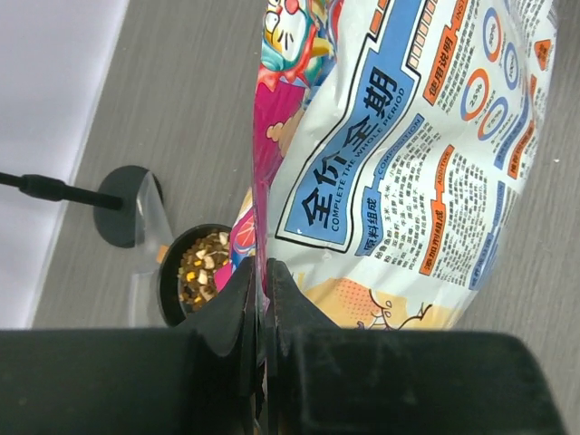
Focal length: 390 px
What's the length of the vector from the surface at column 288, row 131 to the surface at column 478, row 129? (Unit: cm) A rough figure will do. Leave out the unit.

13

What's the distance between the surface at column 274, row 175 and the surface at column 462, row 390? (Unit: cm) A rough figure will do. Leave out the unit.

11

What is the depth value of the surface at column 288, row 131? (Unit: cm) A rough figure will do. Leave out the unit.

13

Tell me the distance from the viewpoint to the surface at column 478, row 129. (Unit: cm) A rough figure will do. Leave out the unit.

21

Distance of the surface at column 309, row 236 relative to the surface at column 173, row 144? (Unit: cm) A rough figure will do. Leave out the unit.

40

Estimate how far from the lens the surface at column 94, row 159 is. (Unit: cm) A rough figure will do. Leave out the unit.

56

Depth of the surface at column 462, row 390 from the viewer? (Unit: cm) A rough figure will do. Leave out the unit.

3

